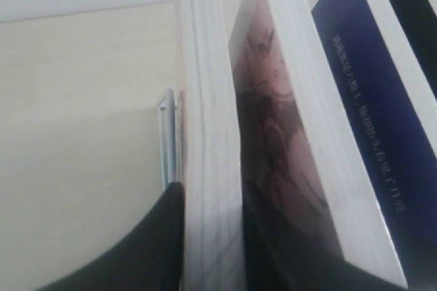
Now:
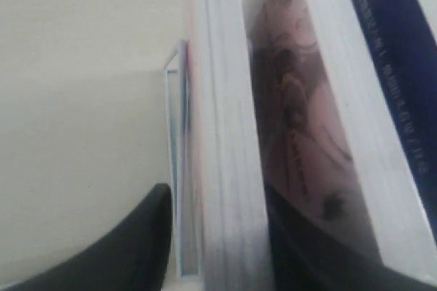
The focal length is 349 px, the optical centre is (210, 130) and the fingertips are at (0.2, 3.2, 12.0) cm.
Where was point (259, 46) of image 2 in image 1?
[244, 89]
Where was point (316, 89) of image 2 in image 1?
[294, 137]
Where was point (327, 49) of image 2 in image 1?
[302, 98]
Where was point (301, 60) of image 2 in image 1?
[280, 107]
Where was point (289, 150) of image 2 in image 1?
[273, 192]
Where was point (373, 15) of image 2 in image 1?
[348, 59]
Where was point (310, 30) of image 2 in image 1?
[286, 80]
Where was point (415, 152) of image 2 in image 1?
[392, 192]
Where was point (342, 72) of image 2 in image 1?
[317, 119]
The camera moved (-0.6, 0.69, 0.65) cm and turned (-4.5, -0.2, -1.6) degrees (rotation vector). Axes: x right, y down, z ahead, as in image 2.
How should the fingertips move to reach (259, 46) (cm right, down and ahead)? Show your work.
In image 1: (244, 89)
Lens distortion: small
Without the rotation = (244, 89) rotated by (4.5, 0.2, 1.6) degrees = (247, 62)
Disparity in y = 62 − 46 = 16 px
Pixels from centre = 62 − 130 = -68 px
Depth = (focal length × move down − pixels from centre × move ahead) / disparity = (349 × 0.69 − (-68) × 0.65) / 16 = (240.81 − (-44.2)) / 16 = 285.01 / 16 = 17.8 cm
Right of the camera = (x − centre x) × depth / focal length = (259 − 210) × 17.8 / 349 = 2.5 cm
Down from the camera = (y − centre y) × depth / focal length = (46 − 130) × 17.8 / 349 = -4.3 cm
Offset = (right, down, depth) − fingertips = (2.5, -4.3, 17.8) − (0.2, 3.2, 12.0) = (2.3, -7.5, 5.8) cm
Between the fingers? no
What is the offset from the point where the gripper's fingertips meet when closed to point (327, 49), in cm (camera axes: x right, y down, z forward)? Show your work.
In image 1: (302, 98)
Lens distortion: small
Without the rotation = (302, 98) rotated by (4.5, 0.2, 1.6) degrees = (305, 73)
Disparity in y = 73 − 49 = 24 px
Pixels from centre = 73 − 130 = -57 px
Depth = (focal length × move down − pixels from centre × move ahead) / disparity = (349 × 0.69 − (-57) × 0.65) / 24 = (240.81 − (-37.05)) / 24 = 277.86 / 24 = 11.6 cm
Right of the camera = (x − centre x) × depth / focal length = (327 − 210) × 11.6 / 349 = 3.9 cm
Down from the camera = (y − centre y) × depth / focal length = (49 − 130) × 11.6 / 349 = -2.7 cm
Offset = (right, down, depth) − fingertips = (3.9, -2.7, 11.6) − (0.2, 3.2, 12.0) = (3.7, -5.9, -0.4) cm
Between the fingers? no
